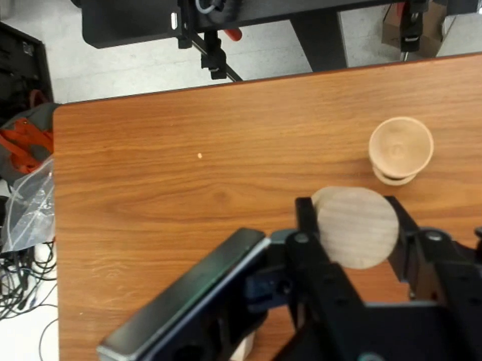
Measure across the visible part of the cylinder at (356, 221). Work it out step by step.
Real size ≈ 3.1 cm
Opposite edges: (349, 186), (367, 268)
Size in the image = √((367 - 349)² + (268 - 186)²) = 84 px
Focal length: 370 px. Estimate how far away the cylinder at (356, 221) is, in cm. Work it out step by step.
Distance from the camera = focal length × real size / size in the image = 370 × 3.1 / 84 = 13.7 cm
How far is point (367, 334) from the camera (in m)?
0.073
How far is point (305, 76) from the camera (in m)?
0.369
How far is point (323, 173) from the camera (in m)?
0.359
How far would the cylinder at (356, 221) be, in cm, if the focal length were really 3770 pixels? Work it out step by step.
Distance from the camera = focal length × real size / size in the image = 3770 × 3.1 / 84 = 139.1 cm
